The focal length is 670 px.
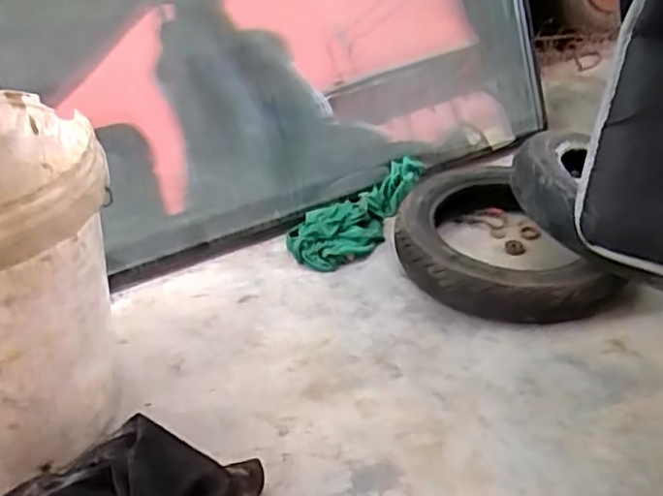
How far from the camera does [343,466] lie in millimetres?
775

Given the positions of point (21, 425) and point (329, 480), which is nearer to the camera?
point (21, 425)

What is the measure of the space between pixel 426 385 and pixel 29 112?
1.925 feet

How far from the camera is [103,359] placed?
30.02 inches

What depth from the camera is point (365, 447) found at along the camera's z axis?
2.594ft

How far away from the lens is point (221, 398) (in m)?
0.867

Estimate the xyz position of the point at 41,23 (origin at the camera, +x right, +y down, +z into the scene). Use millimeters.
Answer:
(-438, -339, 1013)

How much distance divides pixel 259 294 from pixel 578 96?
1.074 meters

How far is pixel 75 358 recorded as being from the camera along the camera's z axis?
0.713 meters

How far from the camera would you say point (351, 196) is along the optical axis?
1175 millimetres

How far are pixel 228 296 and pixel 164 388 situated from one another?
204 mm

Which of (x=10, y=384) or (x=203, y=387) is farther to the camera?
(x=203, y=387)

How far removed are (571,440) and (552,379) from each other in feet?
0.325

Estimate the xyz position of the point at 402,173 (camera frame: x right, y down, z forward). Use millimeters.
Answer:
(132, -138, 1246)

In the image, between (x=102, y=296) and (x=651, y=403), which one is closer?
(x=102, y=296)

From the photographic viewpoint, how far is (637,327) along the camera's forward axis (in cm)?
95.1

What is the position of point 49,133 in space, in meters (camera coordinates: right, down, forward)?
(-0.326, -0.133, 0.777)

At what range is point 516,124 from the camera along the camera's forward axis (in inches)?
55.69

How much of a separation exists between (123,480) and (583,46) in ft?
5.483

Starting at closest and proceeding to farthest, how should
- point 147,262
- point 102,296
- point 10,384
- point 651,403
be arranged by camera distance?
point 10,384 < point 102,296 < point 651,403 < point 147,262

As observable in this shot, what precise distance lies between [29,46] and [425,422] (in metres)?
0.842

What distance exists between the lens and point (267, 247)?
44.24 inches

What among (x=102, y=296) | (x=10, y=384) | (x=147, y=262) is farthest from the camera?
(x=147, y=262)
